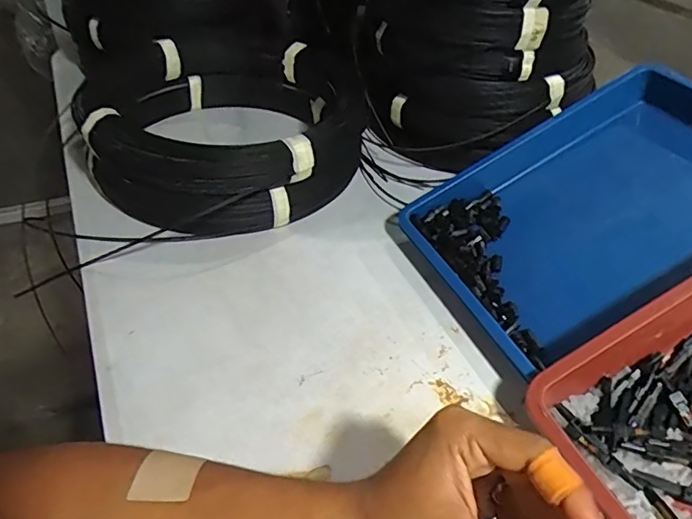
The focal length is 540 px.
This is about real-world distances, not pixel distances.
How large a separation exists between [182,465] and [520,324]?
29.9 cm

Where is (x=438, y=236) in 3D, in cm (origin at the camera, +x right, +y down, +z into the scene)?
(9.3, -2.3, 53.5)

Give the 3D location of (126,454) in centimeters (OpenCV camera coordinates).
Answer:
(-13.0, 11.6, 31.7)

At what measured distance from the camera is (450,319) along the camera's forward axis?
0.484 m

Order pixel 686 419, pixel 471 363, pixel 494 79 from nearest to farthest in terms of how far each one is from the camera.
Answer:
pixel 686 419
pixel 471 363
pixel 494 79

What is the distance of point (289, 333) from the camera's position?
46.5 centimetres

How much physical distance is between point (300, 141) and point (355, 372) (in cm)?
22.9

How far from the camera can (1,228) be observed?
1548mm

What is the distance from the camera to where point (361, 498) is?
267mm

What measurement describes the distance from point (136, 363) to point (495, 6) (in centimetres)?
48.5

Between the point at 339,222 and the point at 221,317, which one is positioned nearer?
the point at 221,317

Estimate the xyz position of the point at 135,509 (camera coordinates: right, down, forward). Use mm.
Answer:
(-113, 134, 288)

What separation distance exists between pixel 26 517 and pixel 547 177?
519mm

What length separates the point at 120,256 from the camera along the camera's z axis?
52.0cm

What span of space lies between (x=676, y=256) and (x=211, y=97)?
58.9 cm

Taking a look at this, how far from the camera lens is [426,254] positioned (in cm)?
53.1

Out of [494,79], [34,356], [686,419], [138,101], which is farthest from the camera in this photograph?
[34,356]

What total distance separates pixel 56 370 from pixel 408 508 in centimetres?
121.7

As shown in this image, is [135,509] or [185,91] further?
[185,91]

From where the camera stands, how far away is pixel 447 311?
0.491m

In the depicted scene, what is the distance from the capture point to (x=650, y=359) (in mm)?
404

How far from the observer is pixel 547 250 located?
1.675 feet
